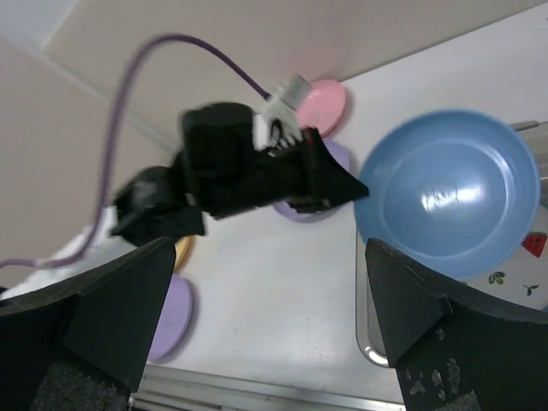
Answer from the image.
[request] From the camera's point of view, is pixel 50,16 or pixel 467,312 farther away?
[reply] Pixel 50,16.
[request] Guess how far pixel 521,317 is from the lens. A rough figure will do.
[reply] 65 millimetres.
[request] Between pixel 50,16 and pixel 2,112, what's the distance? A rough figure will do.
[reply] 261 millimetres.
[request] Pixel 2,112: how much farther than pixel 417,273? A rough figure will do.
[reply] 694 millimetres.
